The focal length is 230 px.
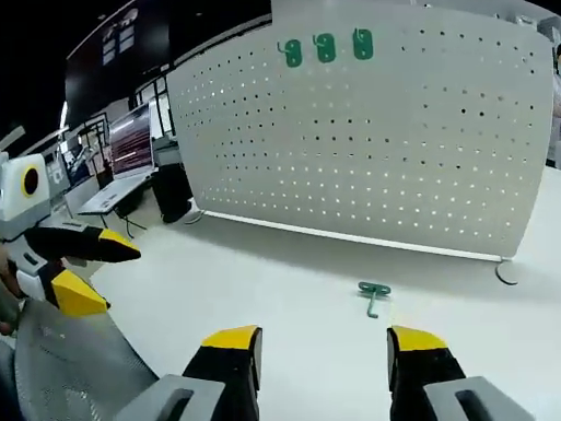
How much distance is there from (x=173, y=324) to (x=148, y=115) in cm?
68.3

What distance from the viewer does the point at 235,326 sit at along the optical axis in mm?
274

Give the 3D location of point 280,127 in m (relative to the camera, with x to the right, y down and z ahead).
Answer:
(-0.003, -0.132, 0.354)

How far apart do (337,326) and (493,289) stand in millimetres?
238

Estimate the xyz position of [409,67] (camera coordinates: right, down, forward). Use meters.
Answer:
(0.148, -0.181, 0.211)

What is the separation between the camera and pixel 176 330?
278mm

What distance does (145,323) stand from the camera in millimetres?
295

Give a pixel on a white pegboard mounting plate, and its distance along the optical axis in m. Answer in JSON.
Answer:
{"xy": [395, 138], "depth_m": 0.268}

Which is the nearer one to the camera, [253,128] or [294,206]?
[253,128]

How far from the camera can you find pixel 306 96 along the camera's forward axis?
30.5 centimetres

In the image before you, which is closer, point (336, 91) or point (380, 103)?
point (380, 103)

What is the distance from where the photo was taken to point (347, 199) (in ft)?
1.162

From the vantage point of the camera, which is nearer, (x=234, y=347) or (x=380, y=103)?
(x=234, y=347)

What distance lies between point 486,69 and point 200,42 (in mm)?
4959

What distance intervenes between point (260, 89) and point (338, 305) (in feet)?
1.123

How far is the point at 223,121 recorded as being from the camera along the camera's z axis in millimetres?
411

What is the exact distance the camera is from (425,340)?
0.070 metres

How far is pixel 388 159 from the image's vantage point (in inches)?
11.29
